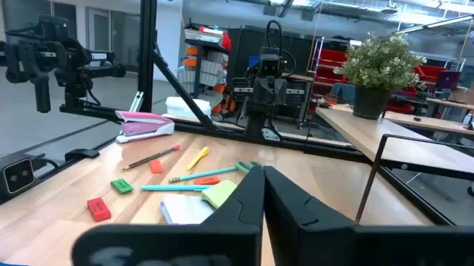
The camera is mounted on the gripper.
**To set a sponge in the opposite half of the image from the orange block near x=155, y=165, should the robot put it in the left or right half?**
Right

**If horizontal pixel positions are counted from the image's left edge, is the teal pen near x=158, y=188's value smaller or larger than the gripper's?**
Smaller

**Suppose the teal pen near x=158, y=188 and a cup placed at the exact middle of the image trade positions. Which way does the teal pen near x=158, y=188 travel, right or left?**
Right

